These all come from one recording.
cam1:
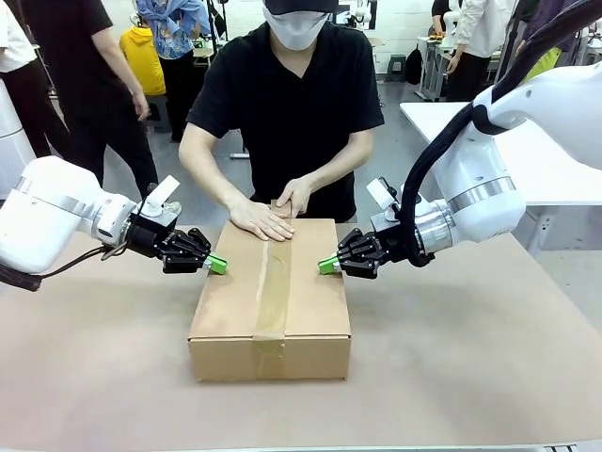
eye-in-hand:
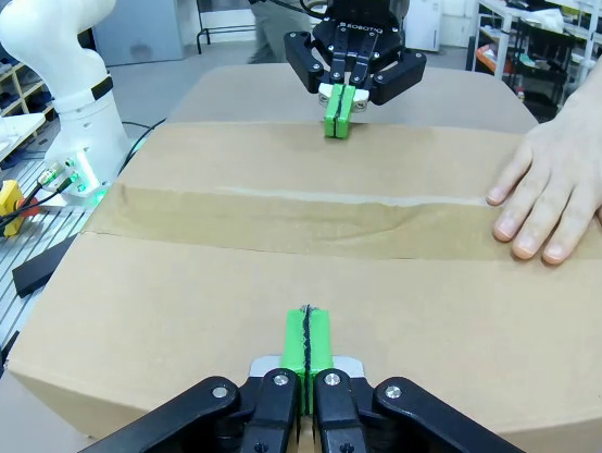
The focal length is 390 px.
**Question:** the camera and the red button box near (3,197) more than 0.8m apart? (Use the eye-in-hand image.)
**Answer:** Nope

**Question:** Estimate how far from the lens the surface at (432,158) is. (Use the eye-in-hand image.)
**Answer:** 0.26m

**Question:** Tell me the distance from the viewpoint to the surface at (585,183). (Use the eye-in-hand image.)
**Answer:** 0.21m

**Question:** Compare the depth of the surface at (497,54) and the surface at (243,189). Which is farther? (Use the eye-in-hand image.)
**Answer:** The surface at (497,54)

